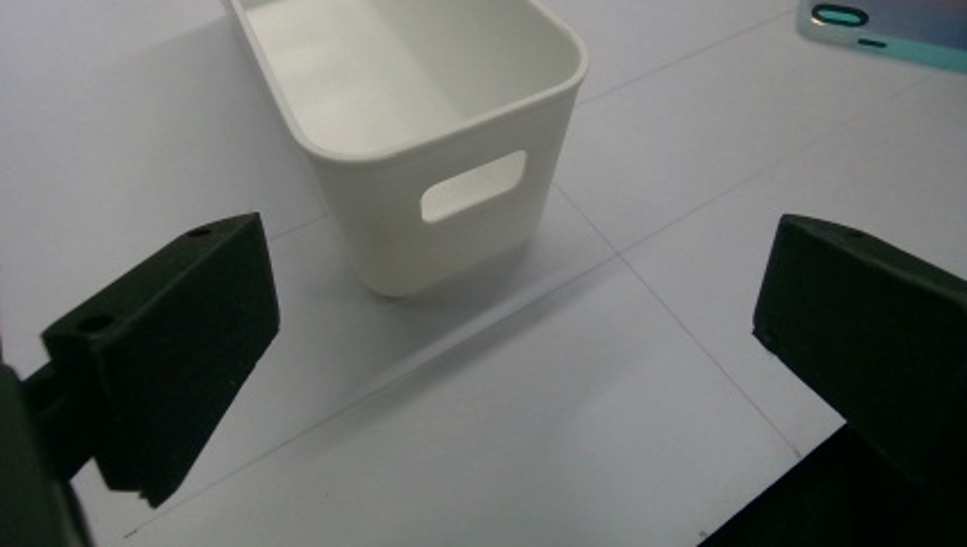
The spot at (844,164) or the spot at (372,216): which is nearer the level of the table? It's the spot at (844,164).
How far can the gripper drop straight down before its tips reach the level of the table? The tips are 4.1 inches up.
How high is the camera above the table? The camera is at 7.7 inches.
